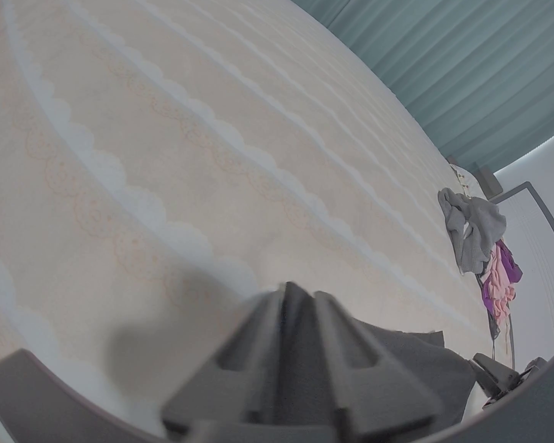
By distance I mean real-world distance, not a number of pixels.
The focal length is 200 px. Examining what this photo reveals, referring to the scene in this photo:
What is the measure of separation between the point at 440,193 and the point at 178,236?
0.546 metres

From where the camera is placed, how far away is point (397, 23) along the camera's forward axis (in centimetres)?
70.5

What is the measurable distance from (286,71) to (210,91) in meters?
0.143

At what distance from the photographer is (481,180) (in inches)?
40.62

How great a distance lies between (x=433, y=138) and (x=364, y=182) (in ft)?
4.960

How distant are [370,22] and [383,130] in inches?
46.75

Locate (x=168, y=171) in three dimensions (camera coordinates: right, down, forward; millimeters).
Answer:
(-61, -26, 101)

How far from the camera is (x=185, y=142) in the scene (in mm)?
113

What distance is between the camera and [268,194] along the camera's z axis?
0.132m

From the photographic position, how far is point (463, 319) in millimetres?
238

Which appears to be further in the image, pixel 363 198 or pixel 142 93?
pixel 363 198

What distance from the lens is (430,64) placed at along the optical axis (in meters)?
0.788

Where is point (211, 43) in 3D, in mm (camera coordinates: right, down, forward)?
(-78, -189, 162)

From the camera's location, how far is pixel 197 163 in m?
0.113

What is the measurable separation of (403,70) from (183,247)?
5.040 ft

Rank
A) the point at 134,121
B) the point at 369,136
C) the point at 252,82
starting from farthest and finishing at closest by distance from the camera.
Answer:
the point at 369,136
the point at 252,82
the point at 134,121

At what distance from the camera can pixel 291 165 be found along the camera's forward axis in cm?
15.4

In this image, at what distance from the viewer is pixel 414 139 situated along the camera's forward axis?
0.510 m

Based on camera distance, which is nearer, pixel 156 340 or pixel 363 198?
pixel 156 340

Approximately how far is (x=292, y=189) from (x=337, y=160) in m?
0.081

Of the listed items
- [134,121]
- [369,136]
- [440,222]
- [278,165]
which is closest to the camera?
[134,121]

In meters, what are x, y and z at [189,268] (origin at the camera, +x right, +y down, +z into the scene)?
(-0.041, 0.023, 0.092)
